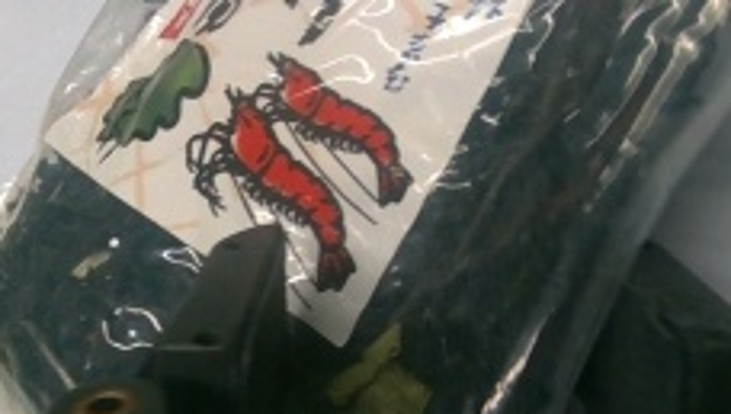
Depth estimate for the point at (11, 335), please. Report lengths in m. Roughly is fine.
=> I'd estimate 0.14 metres.
What is the depth value of the point at (286, 248)? Report lengths in m. Roughly is fine.
=> Depth: 0.10 metres.
In this picture, how far from the camera is the point at (274, 8)? Report lengths in m. Roughly is fine.
=> Close to 0.14 metres.
Could you estimate how far the point at (495, 261) is from the camera? Report lengths in m. Roughly is fine.
=> Its depth is about 0.09 metres.
what depth is the point at (190, 142) at
Report lengths in m. Roughly is fine.
=> 0.13 metres, roughly.
Is the gap between the camera and the point at (706, 1) smaller than 0.16 metres?
=> yes
Roughly how far is the point at (11, 335) from the point at (450, 210) in the actual scene? Report lengths in m. Roughly is fine.
=> Roughly 0.10 metres.
